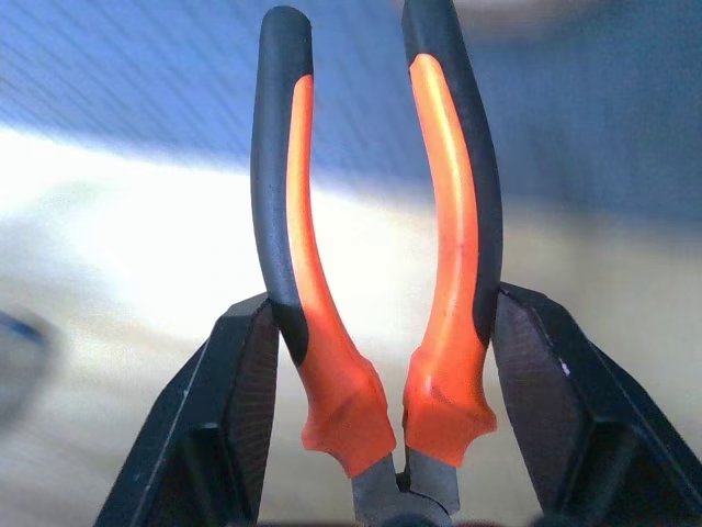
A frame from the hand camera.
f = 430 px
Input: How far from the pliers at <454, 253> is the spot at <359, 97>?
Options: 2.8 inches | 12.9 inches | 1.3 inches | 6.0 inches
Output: 6.0 inches
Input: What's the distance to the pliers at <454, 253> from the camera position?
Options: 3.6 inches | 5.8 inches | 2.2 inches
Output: 3.6 inches
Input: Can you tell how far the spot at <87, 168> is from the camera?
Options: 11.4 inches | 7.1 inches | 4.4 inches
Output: 11.4 inches
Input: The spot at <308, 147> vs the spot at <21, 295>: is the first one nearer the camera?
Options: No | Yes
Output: Yes
